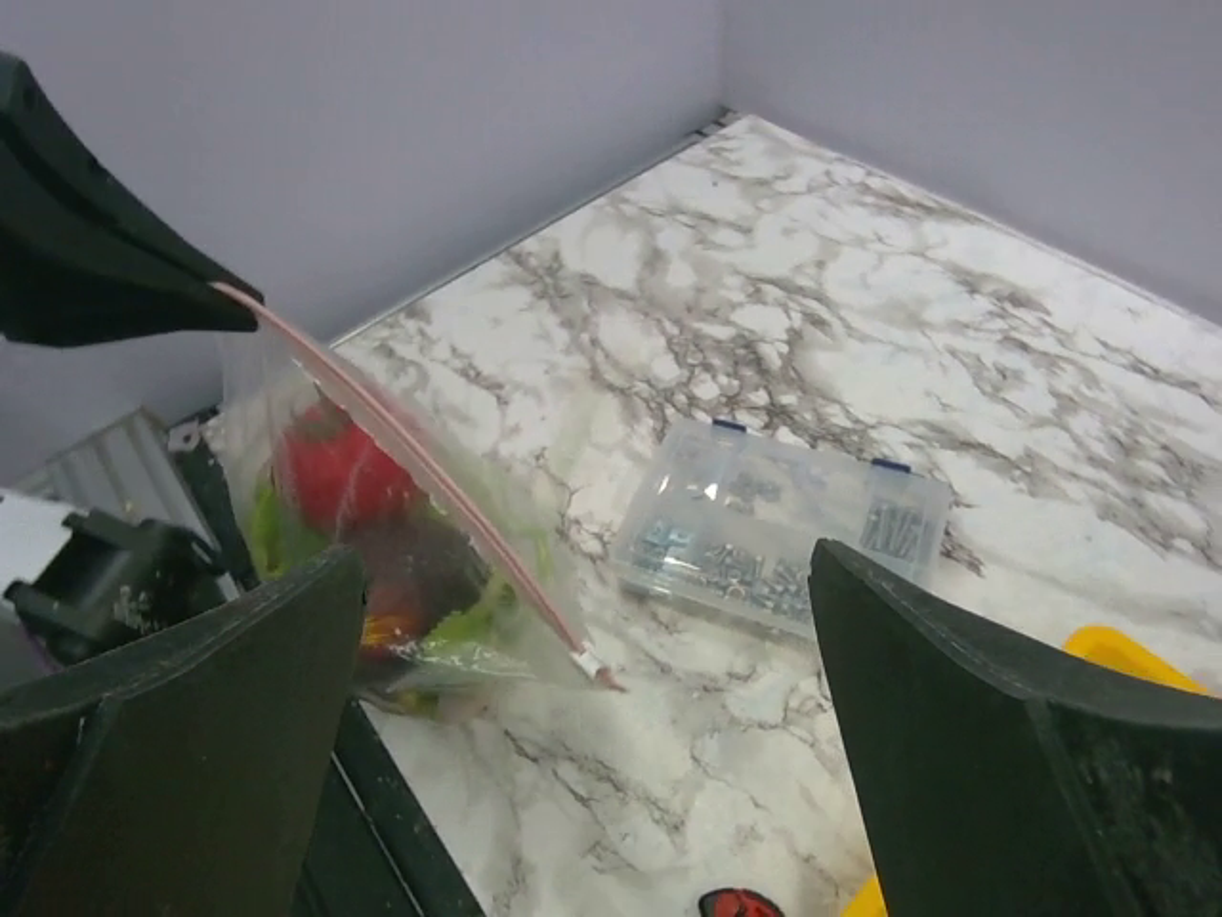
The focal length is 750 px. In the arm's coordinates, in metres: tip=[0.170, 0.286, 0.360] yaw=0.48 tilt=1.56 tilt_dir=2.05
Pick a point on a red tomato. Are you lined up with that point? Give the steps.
Red tomato: pixel (340, 482)
Where the gripper would land if lowered vertically: (677, 890)
Offset right in the image ≈ -0.139 m
Offset up in the image ≈ 0.138 m
Image right, in the arm's axes = (cos(yaw), sin(yaw)) = (cos(0.48), sin(0.48)) = (0.887, 0.462)
Image up, in the arm's axes = (-sin(yaw), cos(yaw)) = (-0.462, 0.887)
Move = offset right × image right + offset up × image up = -0.139 × (0.887, 0.462) + 0.138 × (-0.462, 0.887) = (-0.187, 0.058) m
Goal = tip + move = (0.170, 0.286) + (-0.187, 0.058) = (-0.017, 0.344) m
Distance to move = √((-0.187)² + 0.058²) = 0.196 m
Lined up (within 0.02 m)? 0.196 ≥ 0.02, so no
